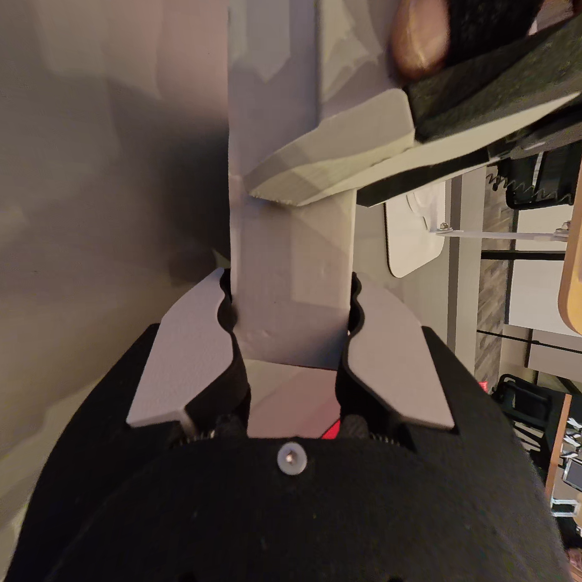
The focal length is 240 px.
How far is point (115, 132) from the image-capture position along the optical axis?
12.6 centimetres

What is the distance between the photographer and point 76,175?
0.119 m

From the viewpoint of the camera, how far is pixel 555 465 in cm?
162.5

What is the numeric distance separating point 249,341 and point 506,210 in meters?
4.385

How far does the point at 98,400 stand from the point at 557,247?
186.58 inches

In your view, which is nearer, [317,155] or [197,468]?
[197,468]

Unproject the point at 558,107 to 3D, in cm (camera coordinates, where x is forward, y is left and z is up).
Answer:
(6.5, -7.1, 4.9)

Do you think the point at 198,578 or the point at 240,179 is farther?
the point at 240,179

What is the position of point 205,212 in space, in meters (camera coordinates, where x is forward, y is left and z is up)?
(0.160, 0.056, 0.052)

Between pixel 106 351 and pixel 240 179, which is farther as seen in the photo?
pixel 106 351

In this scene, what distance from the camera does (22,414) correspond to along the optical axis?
118 millimetres

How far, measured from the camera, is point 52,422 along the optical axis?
0.125 metres

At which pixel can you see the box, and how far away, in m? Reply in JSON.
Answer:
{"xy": [289, 299], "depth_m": 0.102}

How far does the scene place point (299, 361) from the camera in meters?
0.106

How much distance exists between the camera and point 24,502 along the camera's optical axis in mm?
122

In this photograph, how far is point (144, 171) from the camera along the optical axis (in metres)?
0.137

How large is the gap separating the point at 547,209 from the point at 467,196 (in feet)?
13.628

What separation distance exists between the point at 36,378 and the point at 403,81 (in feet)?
0.630
